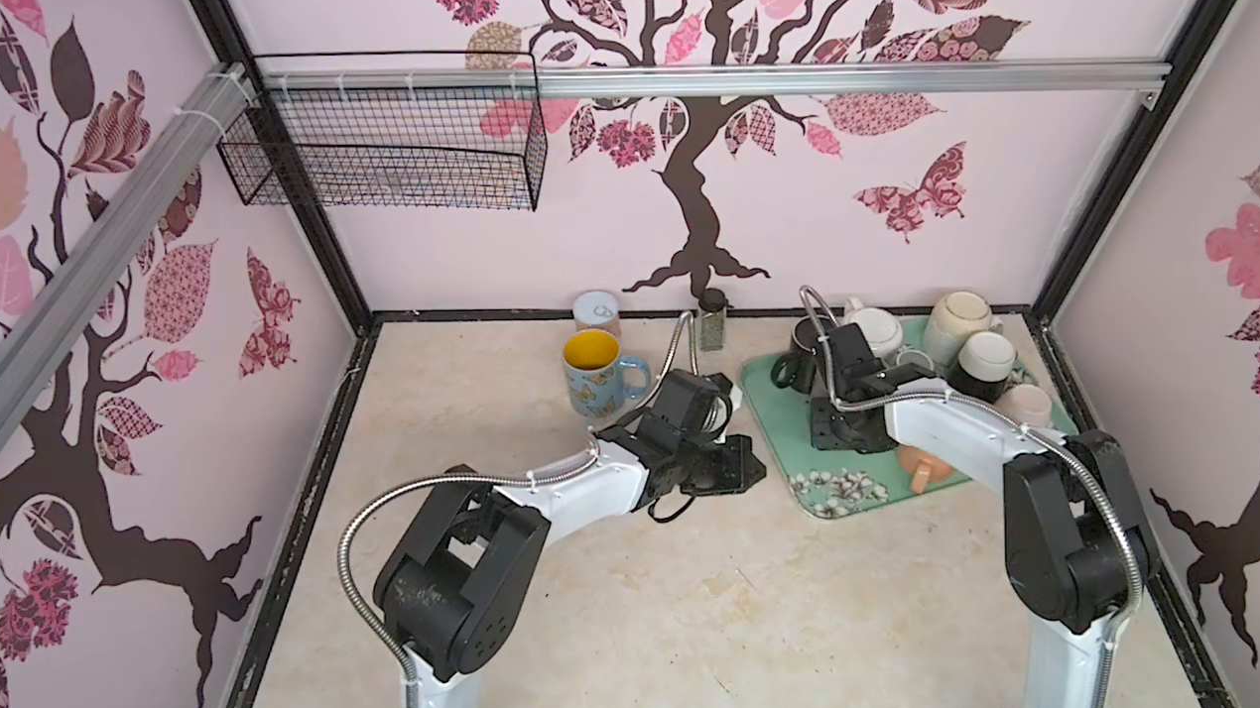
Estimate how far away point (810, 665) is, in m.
0.864
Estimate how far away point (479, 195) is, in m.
0.889
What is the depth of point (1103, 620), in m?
0.561
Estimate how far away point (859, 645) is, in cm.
87.9
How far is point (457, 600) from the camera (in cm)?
51.0
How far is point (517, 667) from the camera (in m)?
0.872
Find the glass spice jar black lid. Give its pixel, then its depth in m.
(712, 302), 1.129 m
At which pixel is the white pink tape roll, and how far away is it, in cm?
(594, 309), 115.9 cm
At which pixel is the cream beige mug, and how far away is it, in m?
(956, 314), 1.106 m
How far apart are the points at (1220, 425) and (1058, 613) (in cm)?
45.7
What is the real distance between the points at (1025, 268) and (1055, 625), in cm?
84.2
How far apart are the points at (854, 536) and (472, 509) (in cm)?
58.7
